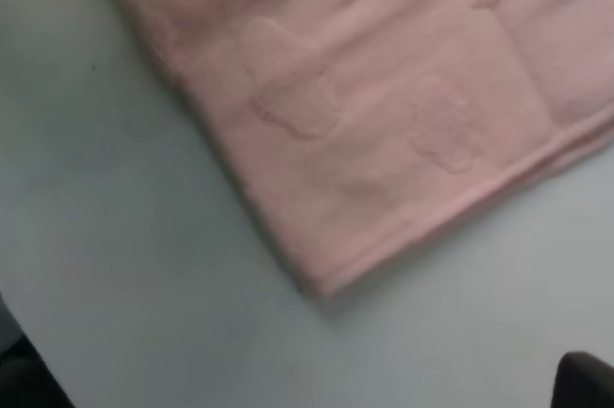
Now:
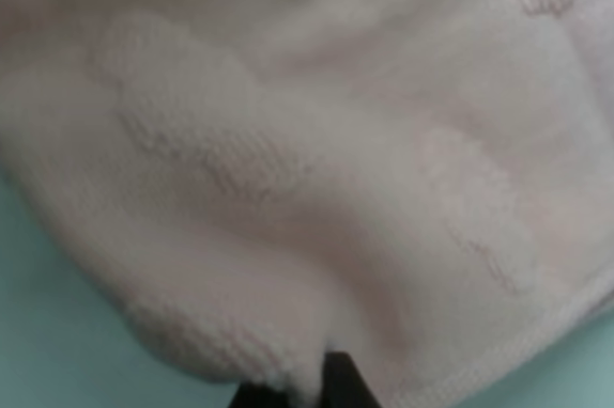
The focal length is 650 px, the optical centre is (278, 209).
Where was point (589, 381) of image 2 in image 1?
[503, 235]
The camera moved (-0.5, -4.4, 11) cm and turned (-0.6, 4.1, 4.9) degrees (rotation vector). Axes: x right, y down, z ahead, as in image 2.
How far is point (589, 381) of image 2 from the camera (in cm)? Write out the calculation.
In image 1: (503, 235)
Lens distortion: small
Corrected for the turn = (503, 235) rotated by (0.6, -4.1, -4.9) degrees = (453, 211)
Shift in y = 211 − 381 = -170 px
Pixels from centre = 211 − 209 = 2 px
Depth = (focal length × move down − pixels from centre × move ahead) ÷ shift = (650 × (-4.4) − 2 × 11) ÷ (-170) = (-2860 − 22) ÷ (-170) = -2882 ÷ (-170) = 17.0 cm
